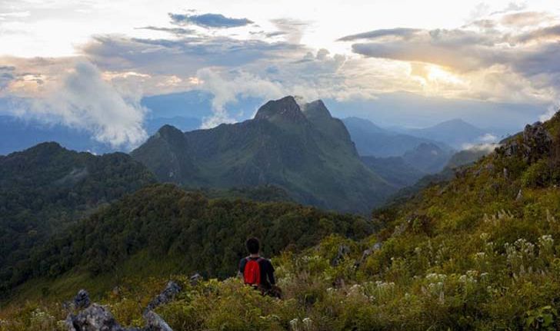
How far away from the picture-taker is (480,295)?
820 cm

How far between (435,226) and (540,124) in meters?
9.64

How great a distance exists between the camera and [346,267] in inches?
619

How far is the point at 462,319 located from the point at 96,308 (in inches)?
281

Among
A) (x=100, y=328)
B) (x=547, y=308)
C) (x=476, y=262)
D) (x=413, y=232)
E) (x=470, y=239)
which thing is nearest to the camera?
(x=547, y=308)

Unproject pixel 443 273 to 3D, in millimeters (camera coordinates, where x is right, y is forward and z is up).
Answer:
(4430, 11266, -2919)

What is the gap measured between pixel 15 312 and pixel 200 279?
5811 mm

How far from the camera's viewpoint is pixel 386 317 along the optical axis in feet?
26.2

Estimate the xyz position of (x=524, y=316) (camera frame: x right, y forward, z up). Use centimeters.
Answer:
(418, 712, -258)

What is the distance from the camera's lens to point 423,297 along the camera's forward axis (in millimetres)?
8281

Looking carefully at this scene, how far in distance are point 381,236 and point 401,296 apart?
42.4 feet

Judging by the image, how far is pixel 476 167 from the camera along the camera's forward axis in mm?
24297

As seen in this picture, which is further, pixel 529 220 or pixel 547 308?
pixel 529 220

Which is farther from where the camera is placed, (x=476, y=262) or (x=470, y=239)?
(x=470, y=239)

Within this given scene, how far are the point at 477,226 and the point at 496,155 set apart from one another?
385 inches

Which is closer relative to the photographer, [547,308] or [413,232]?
[547,308]

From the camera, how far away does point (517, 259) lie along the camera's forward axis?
983 centimetres

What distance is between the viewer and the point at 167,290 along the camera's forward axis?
501 inches

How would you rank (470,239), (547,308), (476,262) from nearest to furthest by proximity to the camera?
(547,308) < (476,262) < (470,239)

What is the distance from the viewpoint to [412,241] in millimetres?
16297

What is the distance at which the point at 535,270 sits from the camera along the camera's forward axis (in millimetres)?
9430

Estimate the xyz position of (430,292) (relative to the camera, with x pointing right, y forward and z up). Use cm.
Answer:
(311, 861, -264)

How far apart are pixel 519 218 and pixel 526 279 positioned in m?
6.33
